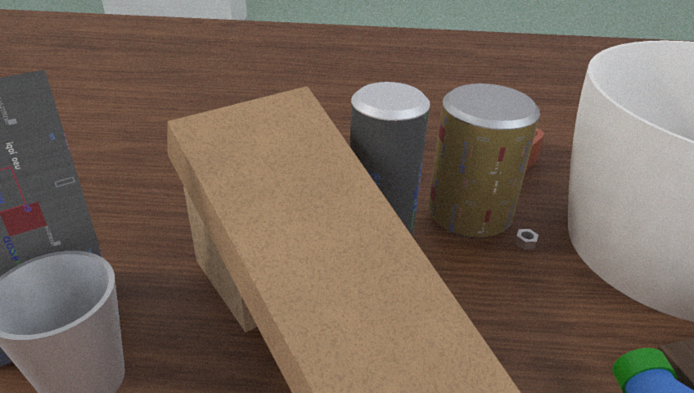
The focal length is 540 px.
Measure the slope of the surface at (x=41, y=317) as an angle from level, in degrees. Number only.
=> 82
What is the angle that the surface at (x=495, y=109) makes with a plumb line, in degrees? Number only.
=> 90
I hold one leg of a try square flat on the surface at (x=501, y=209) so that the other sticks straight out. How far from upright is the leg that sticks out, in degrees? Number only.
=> 90
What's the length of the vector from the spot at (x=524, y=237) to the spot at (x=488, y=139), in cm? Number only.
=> 10.6
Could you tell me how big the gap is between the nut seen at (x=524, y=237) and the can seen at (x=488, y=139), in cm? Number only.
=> 0.9
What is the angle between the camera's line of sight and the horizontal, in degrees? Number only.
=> 35
